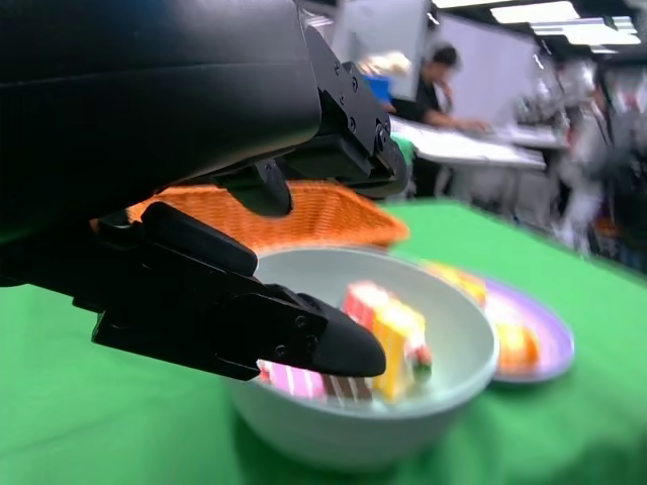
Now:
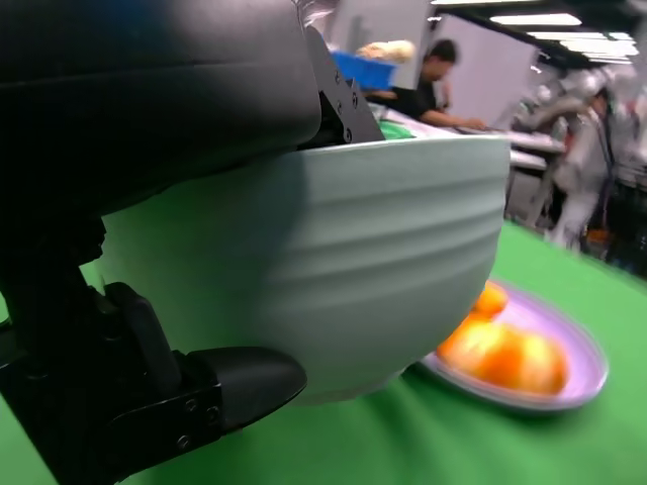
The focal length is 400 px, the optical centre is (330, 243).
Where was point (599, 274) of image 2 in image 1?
[587, 266]
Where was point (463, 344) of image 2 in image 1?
hidden
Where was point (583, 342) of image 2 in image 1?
[558, 324]
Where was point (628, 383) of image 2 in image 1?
[599, 359]
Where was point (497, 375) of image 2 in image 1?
hidden
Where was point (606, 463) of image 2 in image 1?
[570, 420]
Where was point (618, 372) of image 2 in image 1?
[592, 350]
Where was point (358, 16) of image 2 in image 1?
[356, 31]
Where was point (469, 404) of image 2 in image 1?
hidden
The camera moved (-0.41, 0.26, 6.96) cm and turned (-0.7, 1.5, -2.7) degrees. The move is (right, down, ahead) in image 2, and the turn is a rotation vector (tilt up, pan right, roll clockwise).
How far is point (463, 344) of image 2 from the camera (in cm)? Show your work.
In image 1: hidden, so can't triangulate
Estimated depth ≈ 33.6 cm
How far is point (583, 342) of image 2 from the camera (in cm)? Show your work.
In image 1: (558, 324)
Lens distortion: small
Without the rotation = (558, 324) rotated by (0.7, -1.5, 2.7) degrees = (540, 328)
Shift in x = 540 − 583 = -43 px
Pixels from centre = 540 − 330 = 210 px
Depth = (focal length × move right − pixels from centre × move ahead) ÷ shift = (400 × (-0.41) − 210 × 6.96) ÷ (-43) = (-164 − 1461.6) ÷ (-43) = -1625.6 ÷ (-43) = 37.8 cm
